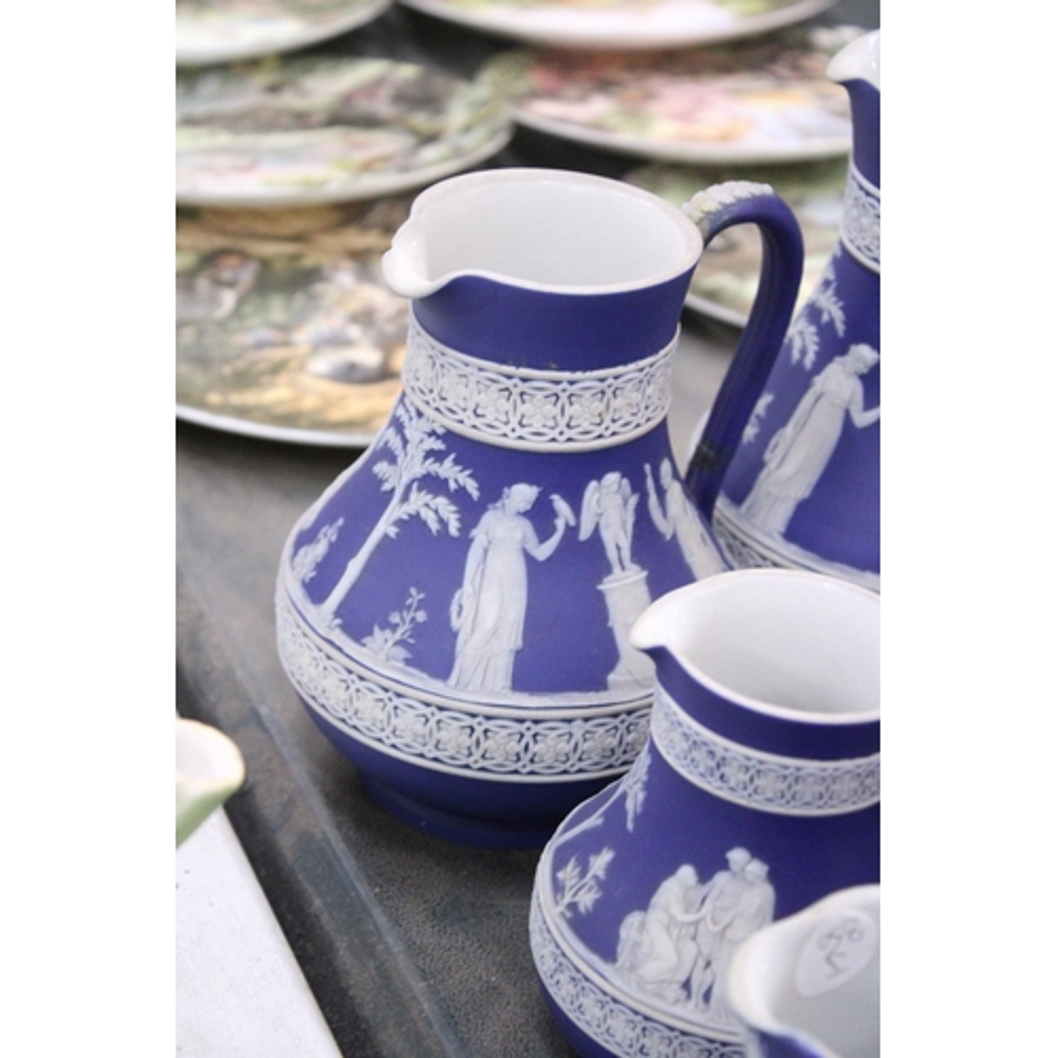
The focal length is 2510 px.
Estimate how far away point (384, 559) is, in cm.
68.5
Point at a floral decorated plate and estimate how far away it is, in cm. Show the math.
Pixel: (688, 100)
Opposite edges: (489, 75), (845, 100)
Apparent size = √((845 − 489)² + (100 − 75)²) = 357 px
Physical size ≈ 15.8 cm
Distance from the camera = focal length × physical size / apparent size = 2510 × 15.8 / 357 = 111.1 cm
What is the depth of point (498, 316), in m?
0.646
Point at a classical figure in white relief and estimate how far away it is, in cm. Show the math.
Pixel: (498, 589)
Opposite edges: (470, 688), (530, 485)
Apparent size = √((530 − 470)² + (688 − 485)²) = 212 px
Physical size ≈ 5.6 cm
Distance from the camera = focal length × physical size / apparent size = 2510 × 5.6 / 212 = 66.3 cm
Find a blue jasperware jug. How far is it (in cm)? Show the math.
Pixel: (519, 500)
Opposite edges: (417, 824), (621, 183)
Apparent size = √((621 − 417)² + (824 − 183)²) = 673 px
Physical size ≈ 18.1 cm
Distance from the camera = focal length × physical size / apparent size = 2510 × 18.1 / 673 = 67.5 cm
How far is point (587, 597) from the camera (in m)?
0.674
